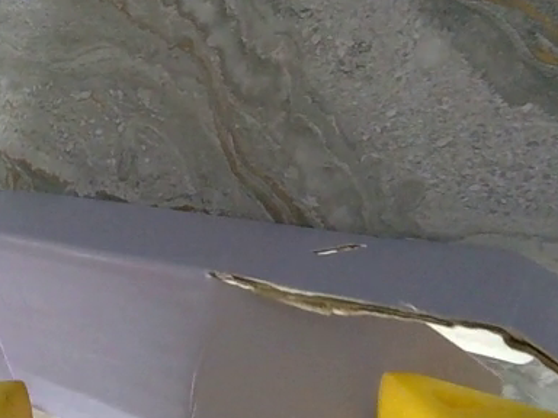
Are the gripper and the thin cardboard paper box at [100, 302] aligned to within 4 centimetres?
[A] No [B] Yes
B
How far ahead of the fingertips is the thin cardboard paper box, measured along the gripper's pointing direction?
2.9 centimetres.
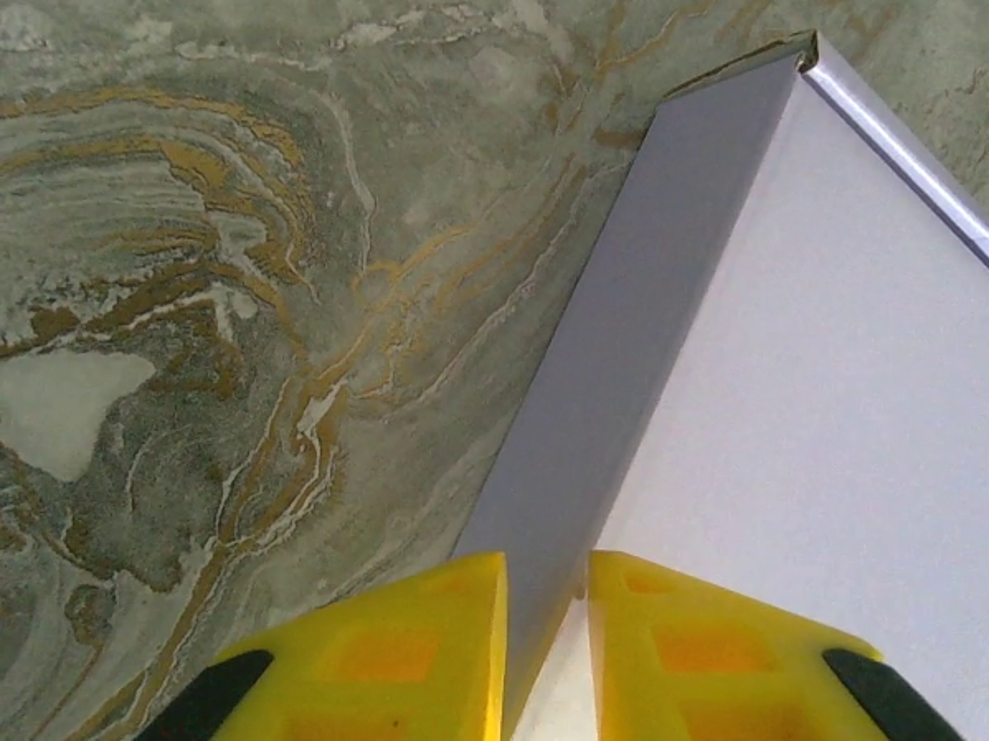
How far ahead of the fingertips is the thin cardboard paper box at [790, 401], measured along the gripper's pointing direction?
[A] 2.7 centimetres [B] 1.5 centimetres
A
